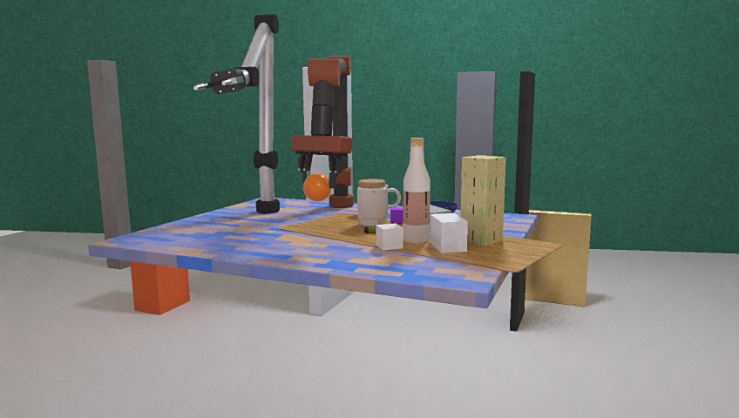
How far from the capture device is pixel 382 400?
216.8 cm

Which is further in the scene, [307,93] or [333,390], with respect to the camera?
[307,93]

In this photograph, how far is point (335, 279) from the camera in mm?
1022

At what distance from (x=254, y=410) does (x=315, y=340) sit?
26.05 inches

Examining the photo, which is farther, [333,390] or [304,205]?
[333,390]

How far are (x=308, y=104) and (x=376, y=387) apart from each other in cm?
143.3

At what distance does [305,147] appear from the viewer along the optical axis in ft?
3.956

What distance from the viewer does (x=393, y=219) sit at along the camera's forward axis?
144.9 cm

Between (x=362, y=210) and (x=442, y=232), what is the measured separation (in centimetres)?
30.4

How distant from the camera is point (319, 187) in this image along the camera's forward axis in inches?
46.57

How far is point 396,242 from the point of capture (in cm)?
118.8

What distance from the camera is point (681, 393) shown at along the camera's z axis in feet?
7.227

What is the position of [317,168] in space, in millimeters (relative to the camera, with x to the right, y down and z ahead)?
(-269, -211, 2884)

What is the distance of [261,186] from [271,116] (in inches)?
8.08

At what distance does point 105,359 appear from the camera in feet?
8.329

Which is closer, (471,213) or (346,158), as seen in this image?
(471,213)

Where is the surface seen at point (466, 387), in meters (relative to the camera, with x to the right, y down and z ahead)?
(0.396, 0.727, 2.263)

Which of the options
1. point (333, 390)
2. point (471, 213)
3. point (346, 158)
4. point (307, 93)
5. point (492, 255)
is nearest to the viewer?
point (492, 255)

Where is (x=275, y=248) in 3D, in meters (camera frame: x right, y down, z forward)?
(-0.205, 0.087, 1.212)

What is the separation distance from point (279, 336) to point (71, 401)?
0.939 metres

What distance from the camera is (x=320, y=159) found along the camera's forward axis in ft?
9.526

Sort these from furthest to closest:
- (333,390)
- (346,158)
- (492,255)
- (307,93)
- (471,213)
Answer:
(307,93), (333,390), (346,158), (471,213), (492,255)

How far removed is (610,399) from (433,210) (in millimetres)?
1339
